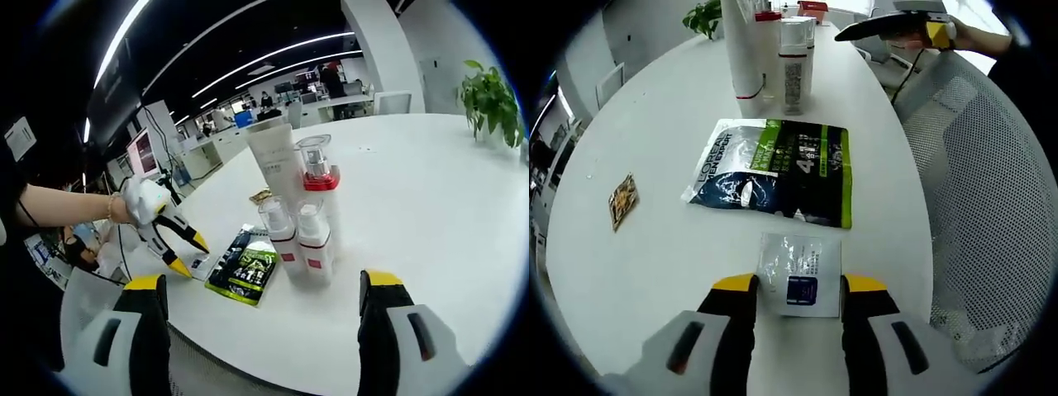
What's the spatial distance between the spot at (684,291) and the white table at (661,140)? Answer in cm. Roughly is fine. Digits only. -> 21
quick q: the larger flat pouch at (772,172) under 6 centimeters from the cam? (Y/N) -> N.
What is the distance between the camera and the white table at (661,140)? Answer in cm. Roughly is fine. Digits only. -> 19
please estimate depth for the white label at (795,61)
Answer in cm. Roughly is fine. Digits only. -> 13
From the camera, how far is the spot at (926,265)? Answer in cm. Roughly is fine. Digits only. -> 13
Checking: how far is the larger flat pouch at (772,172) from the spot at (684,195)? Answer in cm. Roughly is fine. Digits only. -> 9
